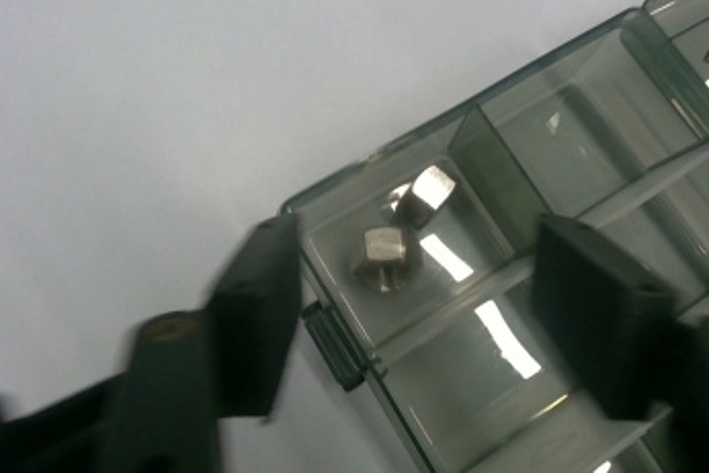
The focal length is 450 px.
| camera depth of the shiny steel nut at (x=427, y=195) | 14.1cm. |
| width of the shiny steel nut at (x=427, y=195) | 1.0cm. |
